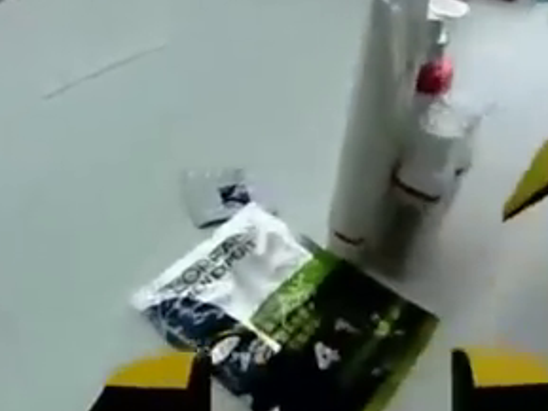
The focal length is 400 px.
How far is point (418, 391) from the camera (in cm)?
20.5
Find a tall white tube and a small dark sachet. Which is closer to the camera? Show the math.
Tall white tube: at (376, 105), depth ≈ 18.0 cm
Small dark sachet: at (215, 196), depth ≈ 30.3 cm
Compare the depths: 18.0 < 30.3
Closer: tall white tube
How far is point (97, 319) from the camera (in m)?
0.213
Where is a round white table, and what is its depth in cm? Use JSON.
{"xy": [55, 95], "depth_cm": 38.9}
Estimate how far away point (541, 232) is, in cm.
30.8
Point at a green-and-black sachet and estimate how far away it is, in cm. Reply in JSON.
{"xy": [334, 351], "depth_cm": 21.8}
